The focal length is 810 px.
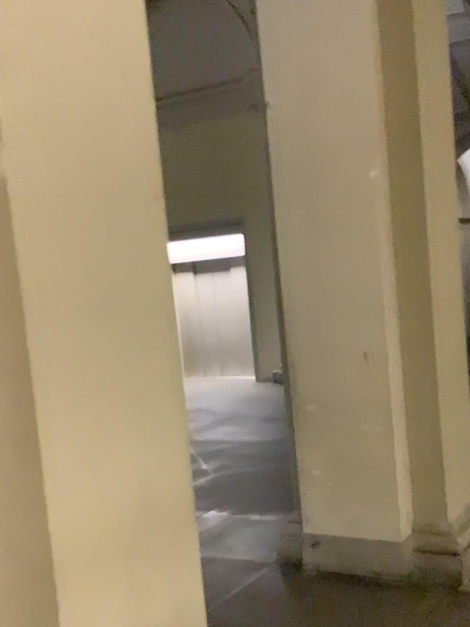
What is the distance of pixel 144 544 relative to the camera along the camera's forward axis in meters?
2.03

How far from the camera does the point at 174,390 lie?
216 cm

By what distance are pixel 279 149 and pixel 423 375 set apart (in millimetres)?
1365

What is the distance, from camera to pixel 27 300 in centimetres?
175

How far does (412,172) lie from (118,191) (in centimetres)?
234

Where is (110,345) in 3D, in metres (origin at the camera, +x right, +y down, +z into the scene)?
(-0.30, 0.08, 1.98)

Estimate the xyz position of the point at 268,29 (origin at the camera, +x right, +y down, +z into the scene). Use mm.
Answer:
(171, -1406, 4119)

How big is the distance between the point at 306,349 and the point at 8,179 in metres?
2.56

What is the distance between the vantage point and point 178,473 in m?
2.15

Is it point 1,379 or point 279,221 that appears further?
point 279,221

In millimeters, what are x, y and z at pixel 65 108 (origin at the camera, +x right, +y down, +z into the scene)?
(-382, -462, 1897)

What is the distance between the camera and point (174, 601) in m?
2.11

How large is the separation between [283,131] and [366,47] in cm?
56

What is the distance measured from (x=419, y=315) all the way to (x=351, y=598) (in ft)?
4.77

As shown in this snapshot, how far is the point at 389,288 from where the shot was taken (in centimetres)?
397

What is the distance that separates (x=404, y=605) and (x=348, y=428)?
898 mm

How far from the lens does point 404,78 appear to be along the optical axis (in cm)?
394

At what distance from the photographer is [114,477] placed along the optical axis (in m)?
1.95

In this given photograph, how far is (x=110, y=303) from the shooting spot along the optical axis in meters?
1.99
